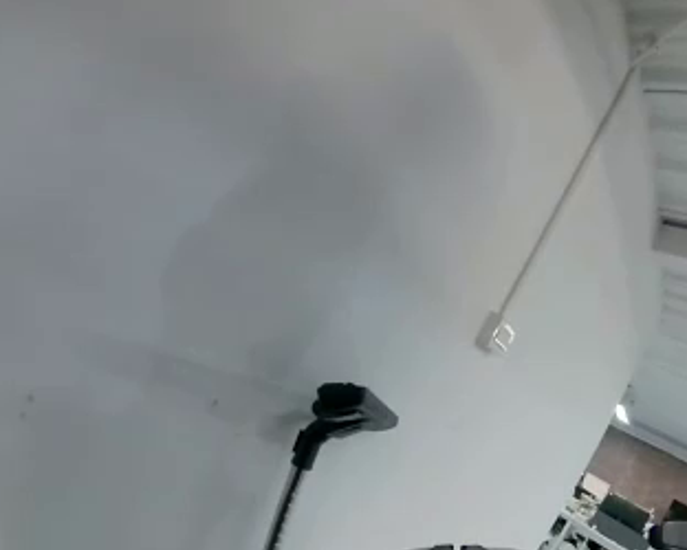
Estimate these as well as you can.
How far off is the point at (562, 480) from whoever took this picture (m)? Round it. 1.41 meters.
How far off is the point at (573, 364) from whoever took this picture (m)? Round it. 1.09 meters.
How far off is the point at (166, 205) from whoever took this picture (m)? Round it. 0.44 meters.
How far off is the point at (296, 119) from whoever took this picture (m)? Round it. 0.50 meters.
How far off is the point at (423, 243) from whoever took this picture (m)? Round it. 0.64 meters.
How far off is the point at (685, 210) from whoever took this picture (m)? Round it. 1.19 meters.
